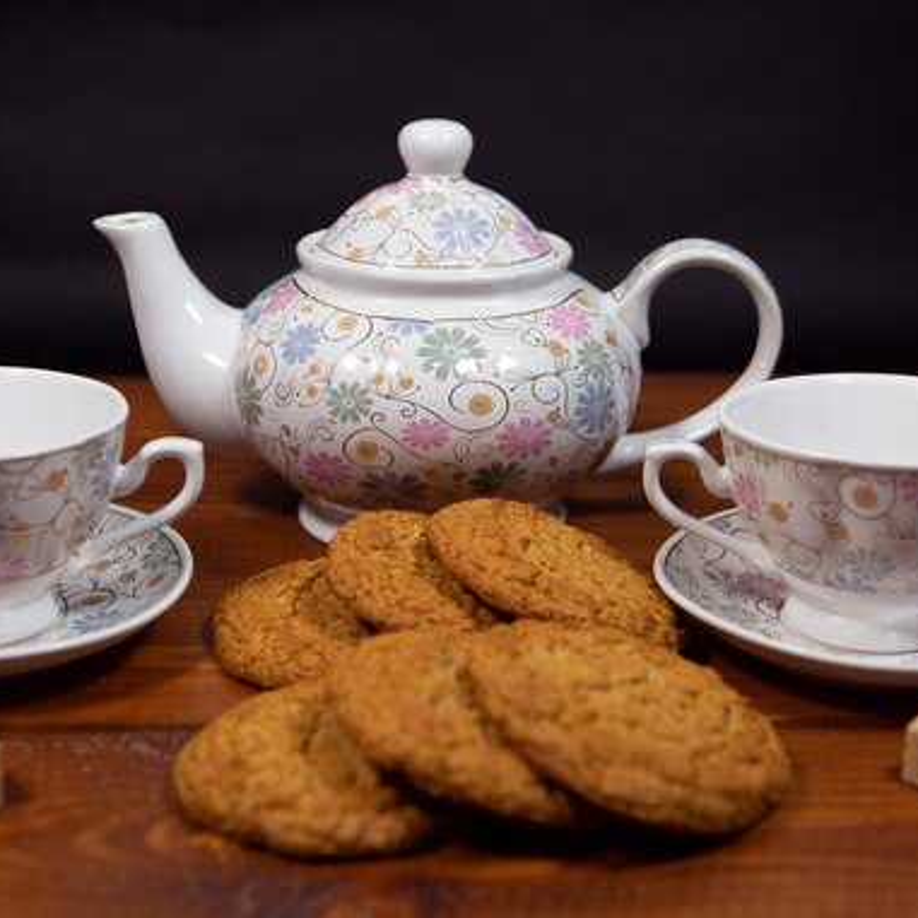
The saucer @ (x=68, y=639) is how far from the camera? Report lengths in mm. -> 858mm
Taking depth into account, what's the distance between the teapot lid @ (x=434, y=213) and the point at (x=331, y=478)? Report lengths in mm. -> 95mm
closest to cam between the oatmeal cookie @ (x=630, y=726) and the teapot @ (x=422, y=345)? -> The oatmeal cookie
